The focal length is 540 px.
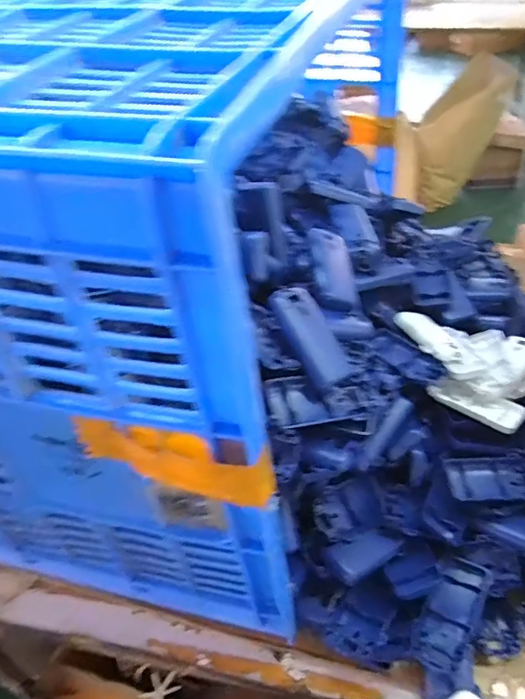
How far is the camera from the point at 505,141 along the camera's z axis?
204.6cm

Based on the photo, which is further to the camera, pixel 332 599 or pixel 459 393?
pixel 459 393

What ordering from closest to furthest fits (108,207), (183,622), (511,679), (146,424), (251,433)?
(108,207) < (251,433) < (146,424) < (511,679) < (183,622)

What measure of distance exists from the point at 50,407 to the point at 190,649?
29.8 centimetres

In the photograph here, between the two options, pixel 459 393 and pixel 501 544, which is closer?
pixel 501 544

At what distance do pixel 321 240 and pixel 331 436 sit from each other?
21.1 cm

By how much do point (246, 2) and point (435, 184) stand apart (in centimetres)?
189.9

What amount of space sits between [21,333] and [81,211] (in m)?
0.104

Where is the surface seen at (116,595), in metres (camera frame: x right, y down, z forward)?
(-0.141, 0.240, 0.550)

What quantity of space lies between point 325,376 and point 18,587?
0.384m

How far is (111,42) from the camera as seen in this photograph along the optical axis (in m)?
0.366

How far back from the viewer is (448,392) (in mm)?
555

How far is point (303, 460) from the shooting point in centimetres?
43.7

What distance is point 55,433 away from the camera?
384 mm

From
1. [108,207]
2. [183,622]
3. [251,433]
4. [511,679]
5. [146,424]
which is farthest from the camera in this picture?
[183,622]

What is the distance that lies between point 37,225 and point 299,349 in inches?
10.00

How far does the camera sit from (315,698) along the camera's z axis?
1.576ft

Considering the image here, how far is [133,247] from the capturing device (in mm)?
242

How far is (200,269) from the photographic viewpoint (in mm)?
238

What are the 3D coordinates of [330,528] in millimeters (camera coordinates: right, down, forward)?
(64, 163, 494)

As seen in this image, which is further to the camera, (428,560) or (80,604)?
(80,604)

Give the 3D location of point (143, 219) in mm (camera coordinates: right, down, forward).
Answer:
(-49, -55, 232)

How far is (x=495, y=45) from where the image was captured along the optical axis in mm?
2345
